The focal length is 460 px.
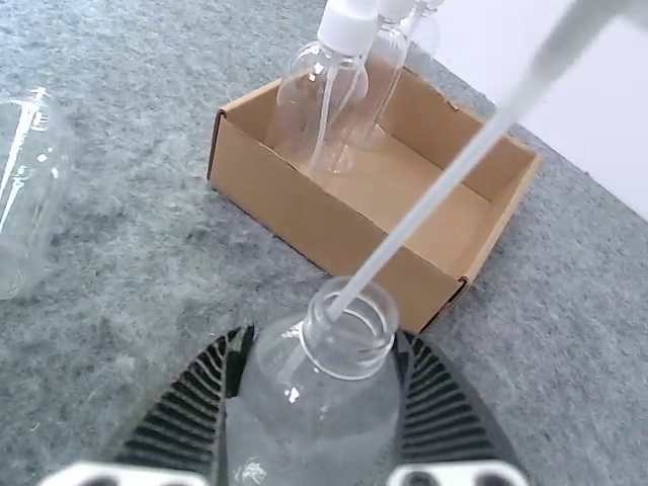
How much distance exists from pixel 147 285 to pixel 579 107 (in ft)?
1.316

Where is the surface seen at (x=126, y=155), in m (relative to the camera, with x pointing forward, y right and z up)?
(0.272, -0.114, 0.051)

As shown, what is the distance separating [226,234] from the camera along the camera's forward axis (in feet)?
0.829

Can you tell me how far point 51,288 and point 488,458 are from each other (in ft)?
0.644

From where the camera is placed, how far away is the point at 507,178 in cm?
34.0

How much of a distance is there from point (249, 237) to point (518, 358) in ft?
0.557

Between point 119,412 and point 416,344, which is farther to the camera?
point 119,412

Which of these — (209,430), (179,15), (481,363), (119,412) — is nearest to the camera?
(209,430)

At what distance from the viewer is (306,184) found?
227 millimetres

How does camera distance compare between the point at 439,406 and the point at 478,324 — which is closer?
the point at 439,406

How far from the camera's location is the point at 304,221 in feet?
0.792

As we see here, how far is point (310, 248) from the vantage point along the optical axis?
25.1 centimetres

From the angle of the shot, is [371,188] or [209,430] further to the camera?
[371,188]

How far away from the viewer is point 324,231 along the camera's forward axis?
0.237 m

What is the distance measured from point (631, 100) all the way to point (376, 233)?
314mm

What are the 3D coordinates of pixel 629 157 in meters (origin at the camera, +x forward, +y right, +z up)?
(0.406, 0.273, 0.074)

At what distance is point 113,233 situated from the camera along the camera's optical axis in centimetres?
23.4

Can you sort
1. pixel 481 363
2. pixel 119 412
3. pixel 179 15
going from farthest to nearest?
pixel 179 15, pixel 481 363, pixel 119 412

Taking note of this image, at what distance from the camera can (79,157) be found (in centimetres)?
26.2

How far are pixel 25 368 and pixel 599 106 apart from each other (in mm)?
461

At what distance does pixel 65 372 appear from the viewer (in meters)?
0.186

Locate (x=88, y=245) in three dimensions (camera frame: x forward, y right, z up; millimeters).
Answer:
(226, -113, -2)

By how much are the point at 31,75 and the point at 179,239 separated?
163mm
